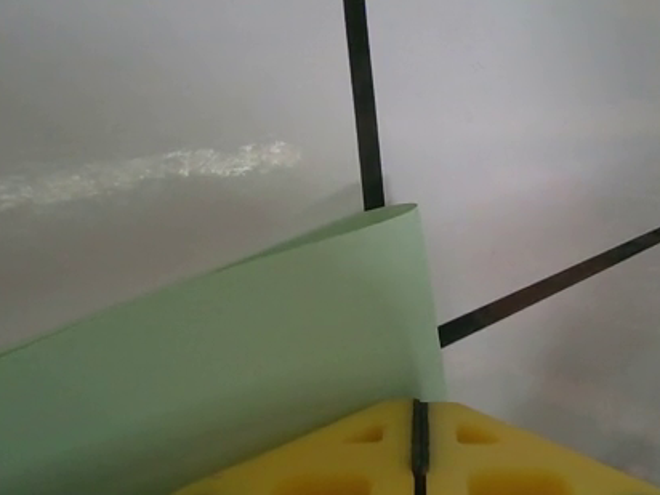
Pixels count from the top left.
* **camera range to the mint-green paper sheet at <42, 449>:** 6.3cm
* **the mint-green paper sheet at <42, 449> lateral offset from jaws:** left 3.8cm
